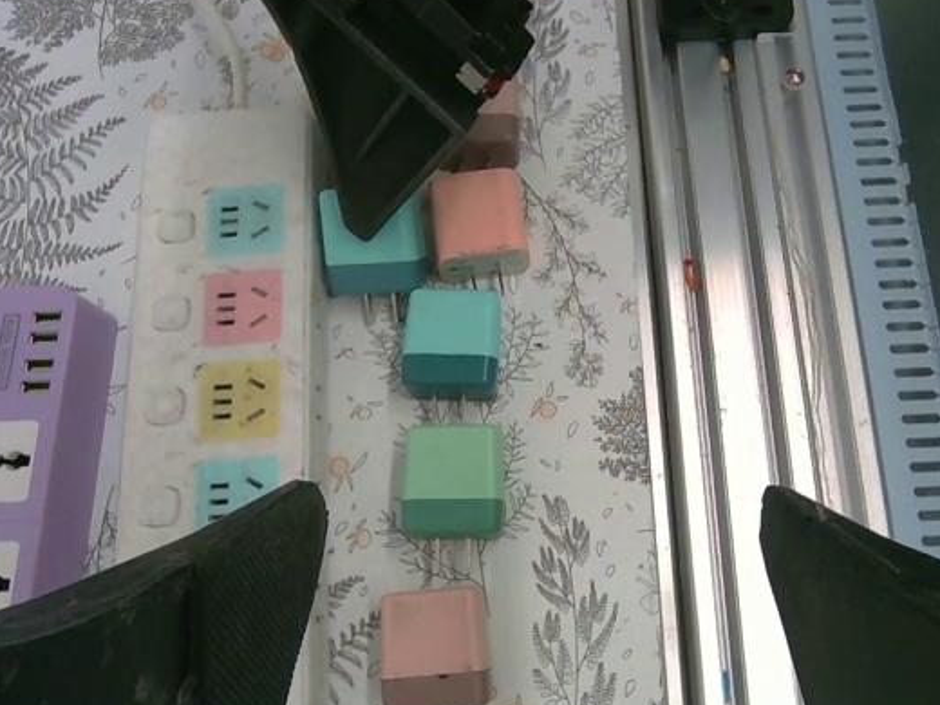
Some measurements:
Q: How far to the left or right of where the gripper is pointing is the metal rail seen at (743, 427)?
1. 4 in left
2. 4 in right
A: 2.
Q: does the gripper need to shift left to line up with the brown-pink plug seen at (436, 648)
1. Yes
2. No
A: 1.
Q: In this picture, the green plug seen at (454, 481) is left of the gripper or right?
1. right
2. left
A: 2.
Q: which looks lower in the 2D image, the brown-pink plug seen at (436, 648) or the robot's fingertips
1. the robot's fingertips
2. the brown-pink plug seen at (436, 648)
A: 2.
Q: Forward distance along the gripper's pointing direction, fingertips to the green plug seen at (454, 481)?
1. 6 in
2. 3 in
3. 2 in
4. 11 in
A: 2.
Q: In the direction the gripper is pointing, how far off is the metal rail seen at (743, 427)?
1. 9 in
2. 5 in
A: 2.
